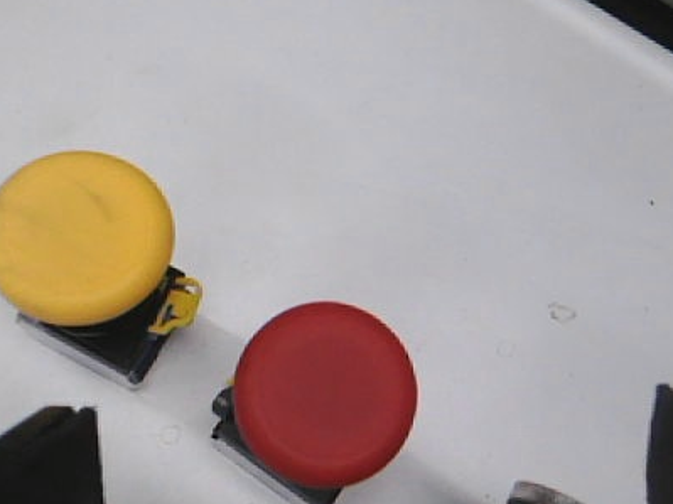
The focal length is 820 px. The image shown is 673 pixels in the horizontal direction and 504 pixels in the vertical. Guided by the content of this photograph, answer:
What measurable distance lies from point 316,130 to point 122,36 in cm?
7.1

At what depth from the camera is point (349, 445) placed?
167 mm

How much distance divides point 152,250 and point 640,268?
17.4 centimetres

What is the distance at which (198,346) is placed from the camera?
245 mm

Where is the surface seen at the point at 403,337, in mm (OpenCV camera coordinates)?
(21, 27, 256)

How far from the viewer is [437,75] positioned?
292mm

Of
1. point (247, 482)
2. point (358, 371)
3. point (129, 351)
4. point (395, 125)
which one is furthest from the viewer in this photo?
point (395, 125)

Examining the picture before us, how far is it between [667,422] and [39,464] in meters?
0.077

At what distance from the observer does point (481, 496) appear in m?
0.241

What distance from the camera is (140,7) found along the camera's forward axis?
28.4cm

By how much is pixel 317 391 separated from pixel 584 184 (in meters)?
0.156

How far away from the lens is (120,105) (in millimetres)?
270

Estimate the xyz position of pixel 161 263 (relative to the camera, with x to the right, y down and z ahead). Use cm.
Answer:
(-3.7, 0.3, 17.7)

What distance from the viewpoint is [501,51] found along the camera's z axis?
30.0 centimetres

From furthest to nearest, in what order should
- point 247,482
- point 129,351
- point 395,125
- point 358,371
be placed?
1. point 395,125
2. point 247,482
3. point 129,351
4. point 358,371

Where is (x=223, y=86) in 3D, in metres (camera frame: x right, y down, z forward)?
(-0.037, -0.055, 0.278)

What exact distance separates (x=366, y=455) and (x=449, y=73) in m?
0.168

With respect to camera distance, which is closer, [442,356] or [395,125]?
[442,356]

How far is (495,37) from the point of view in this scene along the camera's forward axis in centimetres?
30.2

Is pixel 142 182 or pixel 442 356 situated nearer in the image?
pixel 142 182

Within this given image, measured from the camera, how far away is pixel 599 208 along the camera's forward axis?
283mm

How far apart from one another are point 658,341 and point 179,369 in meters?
0.154

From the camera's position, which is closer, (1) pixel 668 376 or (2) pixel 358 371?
(2) pixel 358 371
